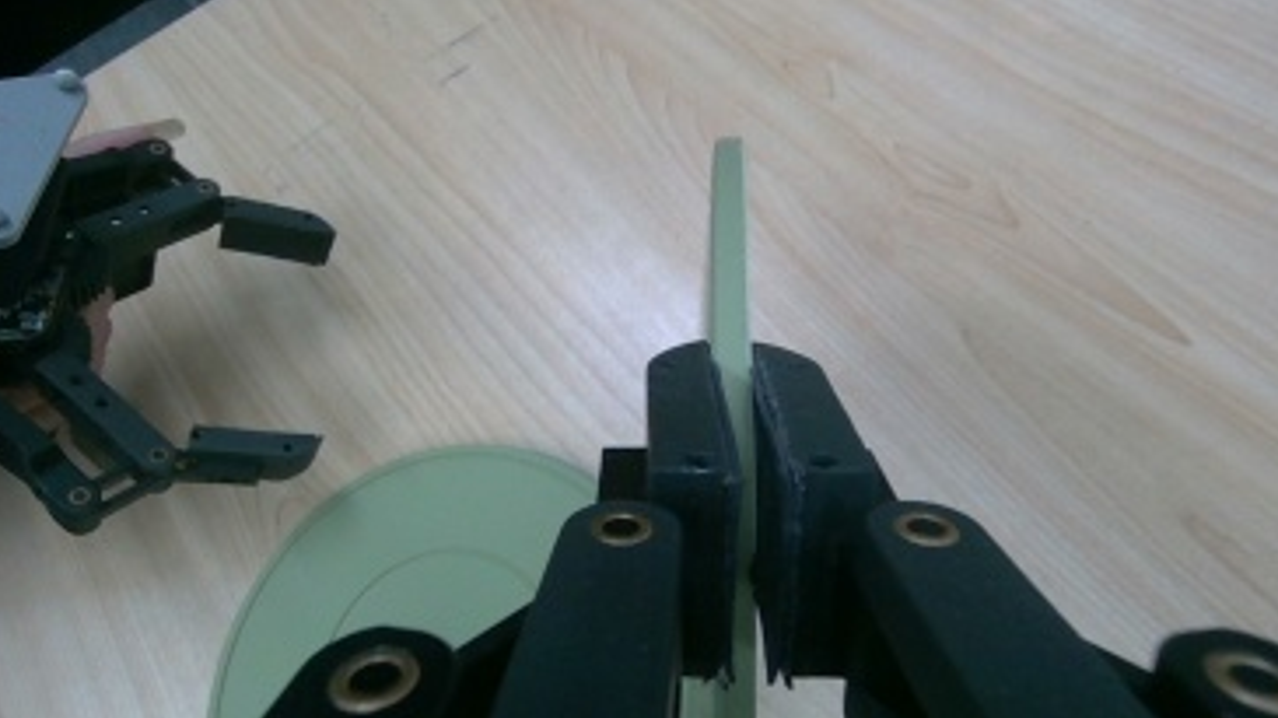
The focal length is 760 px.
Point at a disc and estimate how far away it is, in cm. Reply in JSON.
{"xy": [418, 555], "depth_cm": 26.1}
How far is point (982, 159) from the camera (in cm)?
31.4
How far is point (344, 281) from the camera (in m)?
0.33
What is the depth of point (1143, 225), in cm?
28.9
